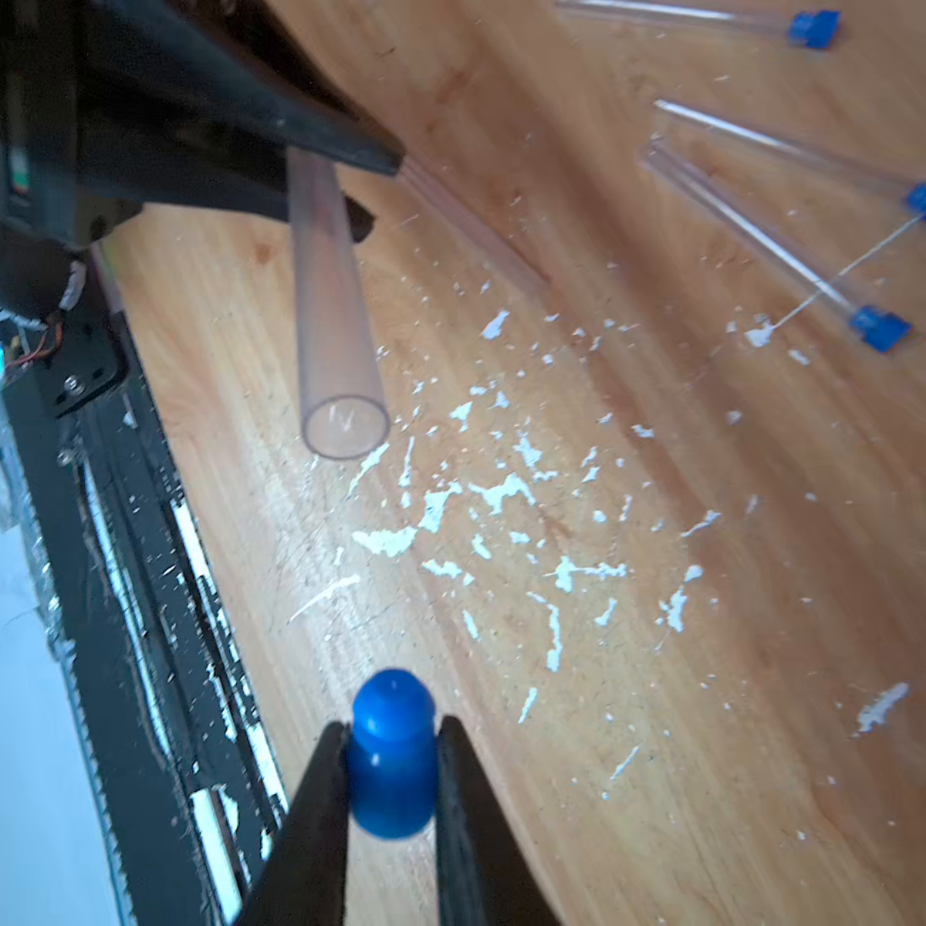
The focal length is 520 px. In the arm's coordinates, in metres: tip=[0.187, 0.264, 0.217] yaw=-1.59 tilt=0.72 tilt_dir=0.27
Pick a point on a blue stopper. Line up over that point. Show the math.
Blue stopper: at (391, 752)
Spot straight below the gripper: (397, 747)
Error right in the image ≈ 0.003 m
Error up in the image ≈ 0.003 m
Image right, in the arm's axes = (cos(yaw), sin(yaw)) = (cos(-1.59), sin(-1.59)) = (-0.019, -1.000)
Image up, in the arm's axes = (-sin(yaw), cos(yaw)) = (1.000, -0.019)
Move = error right · image right + error up · image up = 0.003 · (-0.019, -1.000) + 0.003 · (1.000, -0.019) = (0.003, -0.003) m
Goal = tip + move = (0.187, 0.264) + (0.003, -0.003) = (0.190, 0.261) m
Length of the move = √(0.003² + (-0.003)²) = 0.004 m
Lined up before the move (within 0.02 m)? 0.004 < 0.02, so yes
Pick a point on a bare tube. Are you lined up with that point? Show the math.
Bare tube: at (471, 225)
Spot straight below the gripper: (397, 747)
Error right in the image ≈ 0.000 m
Error up in the image ≈ 0.234 m
Image right, in the arm's axes = (cos(yaw), sin(yaw)) = (cos(-1.59), sin(-1.59)) = (-0.019, -1.000)
Image up, in the arm's axes = (-sin(yaw), cos(yaw)) = (1.000, -0.019)
Move = error right · image right + error up · image up = 0.000 · (-0.019, -1.000) + 0.234 · (1.000, -0.019) = (0.234, -0.004) m
Goal = tip + move = (0.187, 0.264) + (0.234, -0.004) = (0.421, 0.260) m
Length of the move = √(0.234² + (-0.004)²) = 0.234 m
Lined up (within 0.02 m)? 0.234 ≥ 0.02, so no
